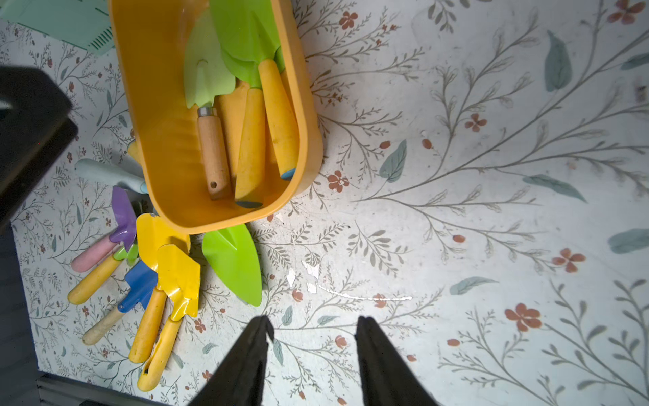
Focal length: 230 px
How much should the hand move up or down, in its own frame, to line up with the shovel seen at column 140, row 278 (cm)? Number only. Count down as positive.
15.2
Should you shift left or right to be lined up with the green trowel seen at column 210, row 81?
left
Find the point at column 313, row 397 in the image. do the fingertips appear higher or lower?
higher
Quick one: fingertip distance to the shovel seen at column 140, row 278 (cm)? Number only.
34.3
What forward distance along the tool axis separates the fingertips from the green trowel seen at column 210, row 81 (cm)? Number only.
19.5
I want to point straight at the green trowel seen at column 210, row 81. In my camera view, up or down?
up
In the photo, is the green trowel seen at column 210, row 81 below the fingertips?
no
